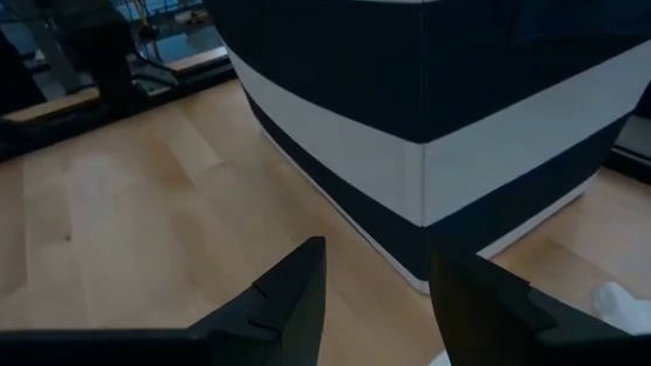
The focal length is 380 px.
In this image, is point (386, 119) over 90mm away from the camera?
yes
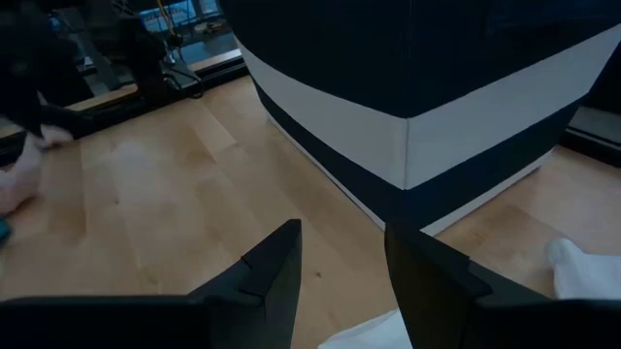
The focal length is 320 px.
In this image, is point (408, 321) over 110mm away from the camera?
no
